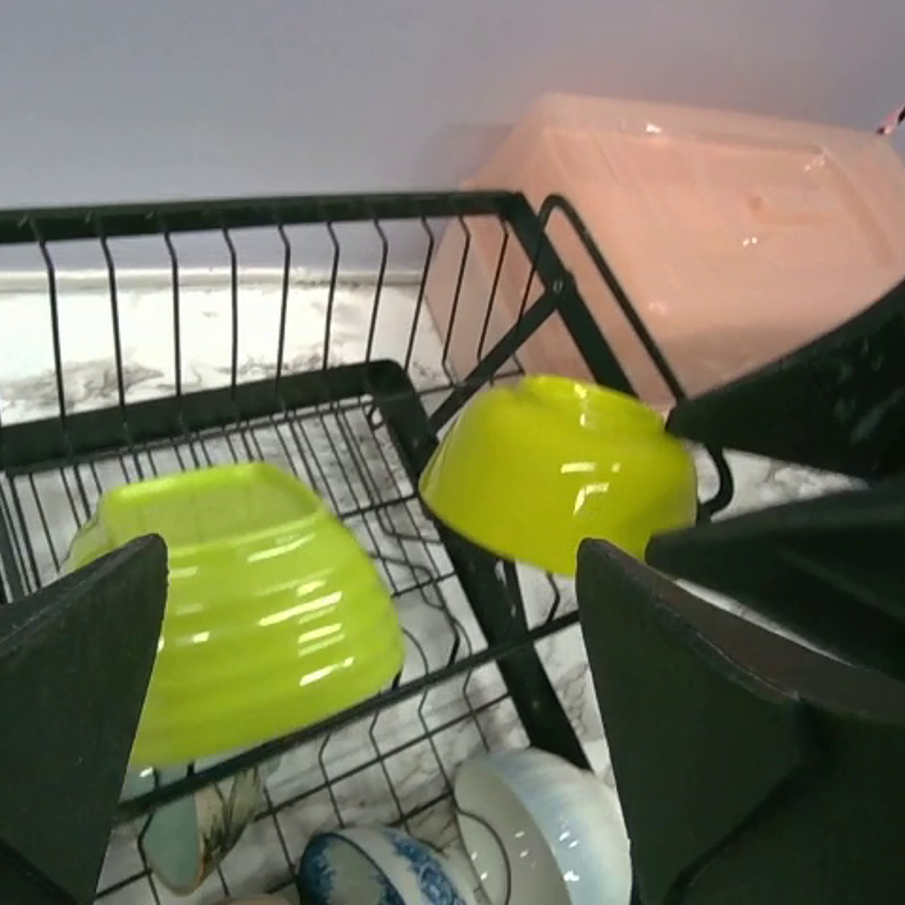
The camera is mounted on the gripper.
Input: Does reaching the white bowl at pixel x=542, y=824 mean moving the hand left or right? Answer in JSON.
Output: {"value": "right"}
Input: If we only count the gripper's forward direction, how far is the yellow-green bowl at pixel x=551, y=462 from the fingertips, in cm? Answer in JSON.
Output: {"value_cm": 8.2}
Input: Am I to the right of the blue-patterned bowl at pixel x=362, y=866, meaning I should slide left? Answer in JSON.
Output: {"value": true}
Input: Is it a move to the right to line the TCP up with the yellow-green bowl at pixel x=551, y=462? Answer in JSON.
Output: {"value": true}
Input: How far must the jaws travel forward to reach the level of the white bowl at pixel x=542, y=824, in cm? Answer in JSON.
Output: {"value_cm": 1.5}
